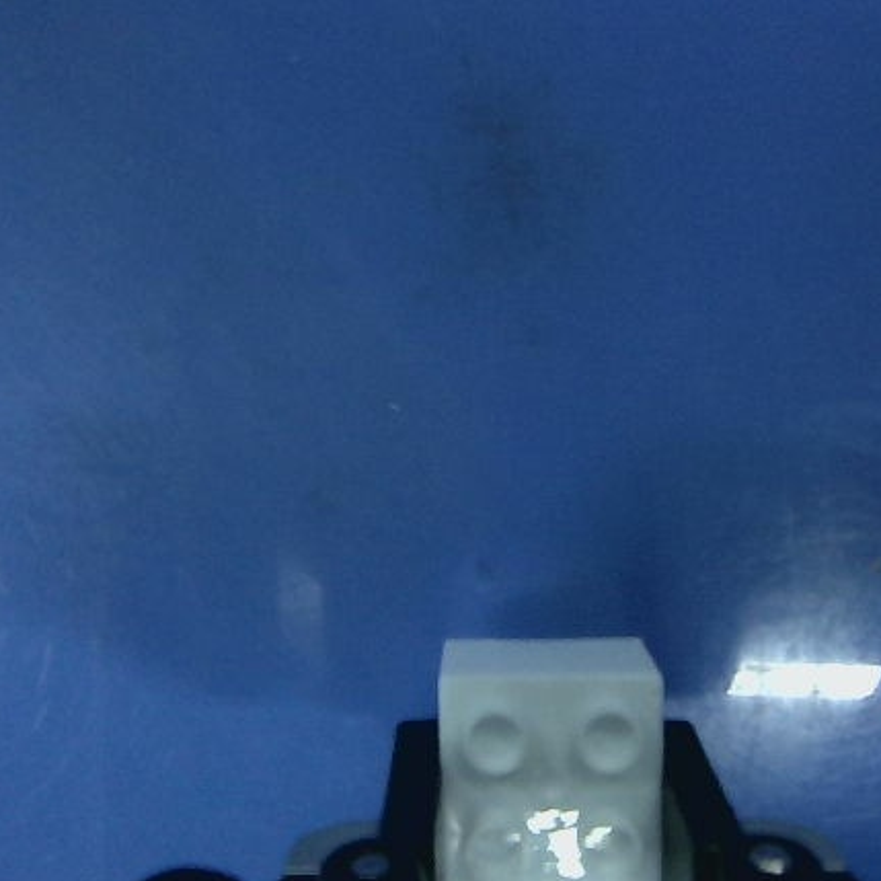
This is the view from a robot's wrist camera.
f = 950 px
Operator: Is the white block less than 0.04 m from the gripper's fingertips? (yes/no)
Robot: Yes.
